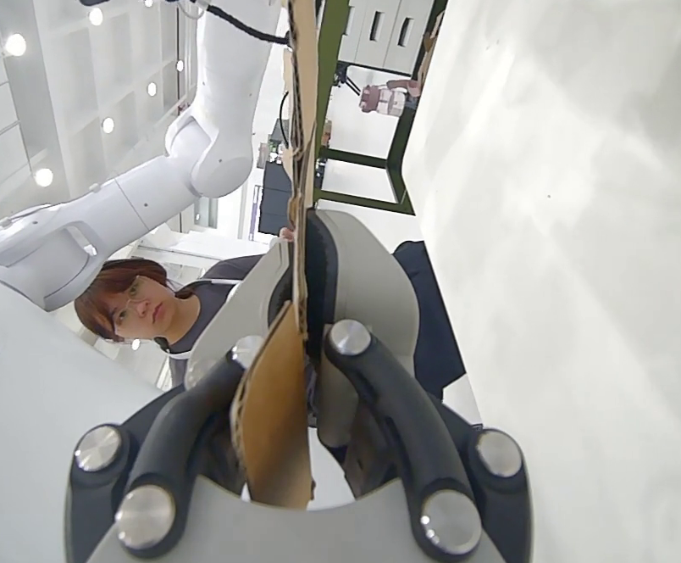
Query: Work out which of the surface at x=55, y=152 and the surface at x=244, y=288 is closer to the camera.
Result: surface at x=244, y=288
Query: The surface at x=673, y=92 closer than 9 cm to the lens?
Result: no
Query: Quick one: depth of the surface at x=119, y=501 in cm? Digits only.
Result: 6.5
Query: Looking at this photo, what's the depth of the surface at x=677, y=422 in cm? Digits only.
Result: 18.5
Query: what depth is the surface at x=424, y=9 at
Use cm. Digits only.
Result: 143.1
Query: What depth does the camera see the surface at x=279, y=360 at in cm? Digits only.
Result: 8.7
